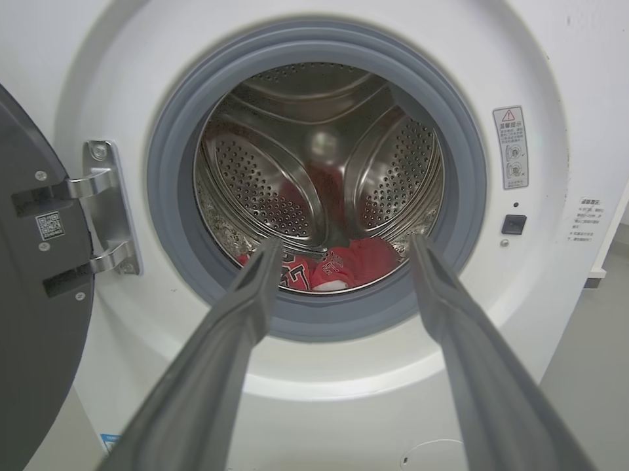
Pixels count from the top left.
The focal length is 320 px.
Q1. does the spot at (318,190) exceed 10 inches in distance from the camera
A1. Yes

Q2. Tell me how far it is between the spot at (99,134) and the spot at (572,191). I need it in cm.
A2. Somewhere around 45.6 centimeters.

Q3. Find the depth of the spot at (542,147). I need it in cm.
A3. Around 28.9 centimeters.

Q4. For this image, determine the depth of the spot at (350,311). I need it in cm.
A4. Its depth is about 42.4 centimeters.

